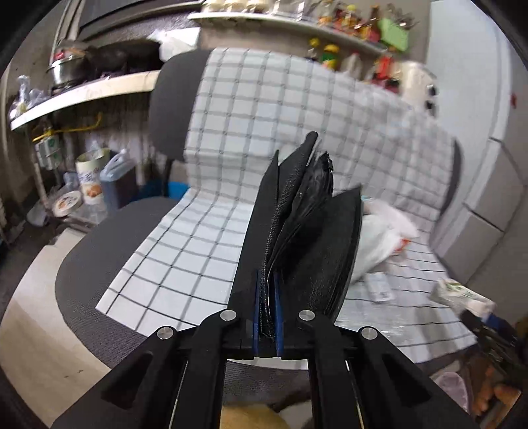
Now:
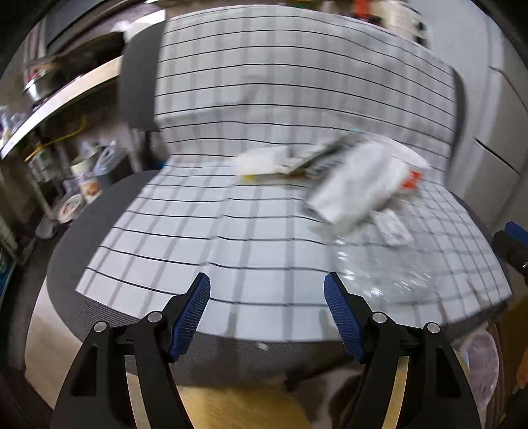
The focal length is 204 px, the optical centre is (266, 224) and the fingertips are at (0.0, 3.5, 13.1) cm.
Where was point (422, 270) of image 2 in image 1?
[399, 322]
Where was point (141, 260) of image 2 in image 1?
[166, 292]
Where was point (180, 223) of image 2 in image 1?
[203, 262]
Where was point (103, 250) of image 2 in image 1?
[126, 273]
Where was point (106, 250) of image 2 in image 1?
[128, 274]
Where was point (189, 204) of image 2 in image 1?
[210, 244]
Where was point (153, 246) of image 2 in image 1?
[178, 280]
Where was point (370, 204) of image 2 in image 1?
[365, 269]
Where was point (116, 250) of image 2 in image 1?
[140, 276]
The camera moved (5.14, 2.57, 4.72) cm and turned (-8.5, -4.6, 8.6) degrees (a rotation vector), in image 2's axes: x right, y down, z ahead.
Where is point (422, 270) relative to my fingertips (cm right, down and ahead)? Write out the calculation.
Match in image 1: (399, 322)
Lens distortion: too large to triangulate
Estimated depth: about 19.6 cm
Right of the camera: about 19.7 cm
Down from the camera: about 5.7 cm
From the fingertips = (right, down, depth) - fingertips = (19.7, 5.7, 19.6) - (0.0, 3.5, 13.1) = (19.7, 2.2, 6.5) cm
Is that point where the fingertips would close? no
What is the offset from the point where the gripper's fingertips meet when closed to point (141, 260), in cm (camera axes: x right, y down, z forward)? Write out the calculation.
Match in image 1: (166, 292)
Lens distortion: too large to triangulate
Estimated depth: about 20.8 cm
Right of the camera: about -14.9 cm
Down from the camera: about 4.3 cm
From the fingertips = (right, down, depth) - fingertips = (-14.9, 4.3, 20.8) - (0.0, 3.5, 13.1) = (-14.9, 0.8, 7.7) cm
Is that point where the fingertips would close? no
